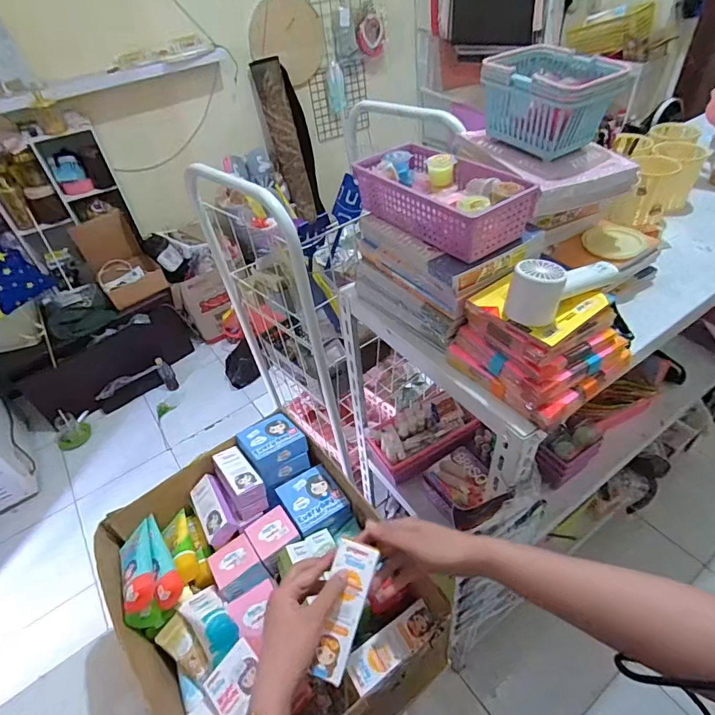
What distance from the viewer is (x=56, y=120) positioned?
6.111 ft

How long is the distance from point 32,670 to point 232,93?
7.855 feet

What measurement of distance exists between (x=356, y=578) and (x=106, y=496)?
1.682 metres

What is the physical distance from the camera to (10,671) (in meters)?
1.346

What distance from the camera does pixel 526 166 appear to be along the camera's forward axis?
1.986ft

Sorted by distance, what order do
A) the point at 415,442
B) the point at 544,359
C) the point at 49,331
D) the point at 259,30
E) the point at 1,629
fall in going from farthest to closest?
the point at 259,30, the point at 49,331, the point at 1,629, the point at 415,442, the point at 544,359

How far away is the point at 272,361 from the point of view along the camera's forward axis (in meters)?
1.266

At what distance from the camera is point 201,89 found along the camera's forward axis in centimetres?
211.6

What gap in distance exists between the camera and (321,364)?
95.1cm

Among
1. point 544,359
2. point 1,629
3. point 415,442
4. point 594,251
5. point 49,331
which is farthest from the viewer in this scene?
point 49,331

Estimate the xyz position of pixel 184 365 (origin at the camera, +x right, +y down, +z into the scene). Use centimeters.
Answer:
(-85.7, 3.9, 222.6)

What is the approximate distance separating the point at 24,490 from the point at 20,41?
1.796 meters

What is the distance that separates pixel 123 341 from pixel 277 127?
1.327 m

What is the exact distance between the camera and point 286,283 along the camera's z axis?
3.135ft

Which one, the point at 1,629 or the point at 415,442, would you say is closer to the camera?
the point at 415,442

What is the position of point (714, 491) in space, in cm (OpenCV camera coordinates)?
(127.5, 48.0, 160.9)

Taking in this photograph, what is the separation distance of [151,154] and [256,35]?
0.746 metres

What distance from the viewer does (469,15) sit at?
6.211ft

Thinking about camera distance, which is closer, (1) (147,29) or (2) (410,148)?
(2) (410,148)

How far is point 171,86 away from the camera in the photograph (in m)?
2.061

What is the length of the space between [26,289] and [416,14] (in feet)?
7.411

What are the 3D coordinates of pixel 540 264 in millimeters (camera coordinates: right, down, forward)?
(201, -102, 494)

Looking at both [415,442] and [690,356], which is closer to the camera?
[415,442]
